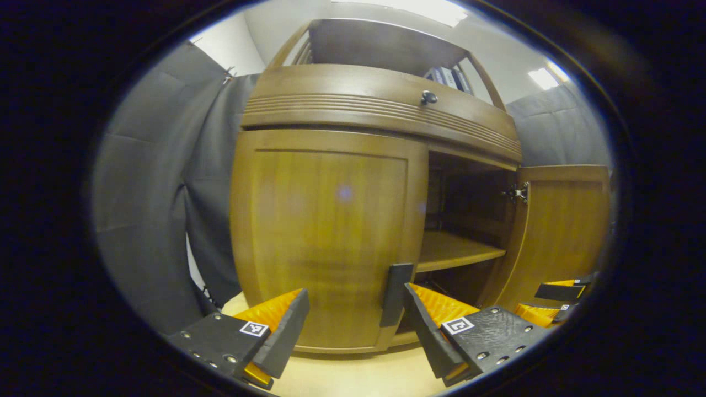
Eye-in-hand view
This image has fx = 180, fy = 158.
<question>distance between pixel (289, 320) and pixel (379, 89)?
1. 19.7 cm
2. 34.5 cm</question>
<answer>2</answer>
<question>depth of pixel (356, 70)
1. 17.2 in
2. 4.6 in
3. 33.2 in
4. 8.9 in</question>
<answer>4</answer>
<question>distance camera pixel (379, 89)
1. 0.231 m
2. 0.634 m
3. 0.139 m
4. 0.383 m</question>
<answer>1</answer>
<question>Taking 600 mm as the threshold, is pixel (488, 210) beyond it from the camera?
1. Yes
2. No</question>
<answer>2</answer>
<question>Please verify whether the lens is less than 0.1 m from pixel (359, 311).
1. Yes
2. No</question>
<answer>2</answer>
